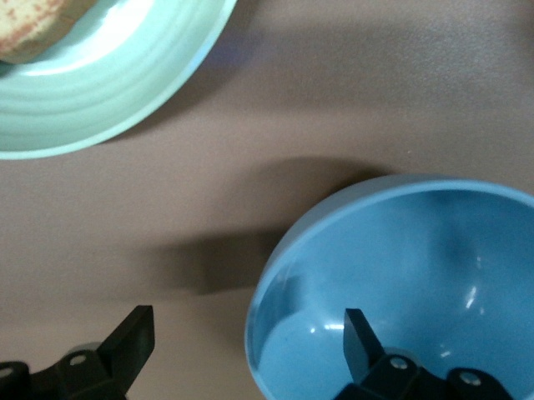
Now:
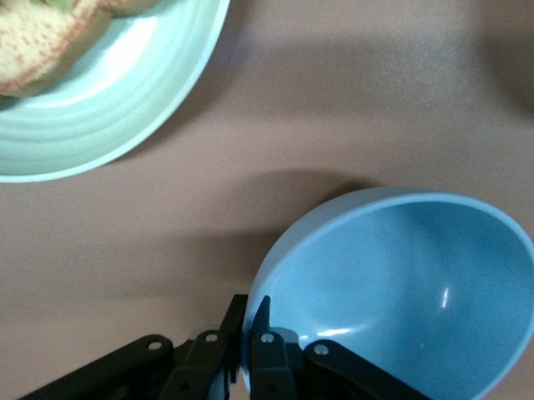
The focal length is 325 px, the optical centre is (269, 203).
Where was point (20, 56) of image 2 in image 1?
[12, 10]
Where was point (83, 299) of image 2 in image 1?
[88, 288]
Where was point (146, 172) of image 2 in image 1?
[155, 151]
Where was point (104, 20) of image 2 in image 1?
out of view
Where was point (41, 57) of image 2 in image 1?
[36, 13]
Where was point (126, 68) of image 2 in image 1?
[133, 31]
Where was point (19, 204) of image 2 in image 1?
[17, 185]
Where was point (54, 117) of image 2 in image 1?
[53, 86]
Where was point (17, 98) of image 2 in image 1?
[10, 65]
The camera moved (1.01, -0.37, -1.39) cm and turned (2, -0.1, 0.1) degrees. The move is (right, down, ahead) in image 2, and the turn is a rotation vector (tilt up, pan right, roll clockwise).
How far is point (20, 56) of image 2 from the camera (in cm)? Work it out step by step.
Same point in image 1: (12, 10)
Lens distortion: small
With the camera's turn undone = (12, 10) rotated by (-2, 0.1, -0.1) degrees = (18, 26)
Shift in y = 26 - 56 = -30 px
Pixels from centre = 26 - 203 = -177 px
Depth = (focal length · move down - pixels from centre · move ahead) / shift = (325 · (-0.37) - (-177) · (-1.39)) / (-30) = (-120.25 - 246.03) / (-30) = -366.28 / (-30) = 12.2 cm
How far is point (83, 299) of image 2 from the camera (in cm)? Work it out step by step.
Same point in image 1: (88, 288)
Lens distortion: small
With the camera's turn undone = (88, 288) rotated by (-2, 0.1, -0.1) degrees = (87, 300)
Shift in x = 87 - 83 = 4 px, too small to triangulate
Depth ≈ 19.5 cm
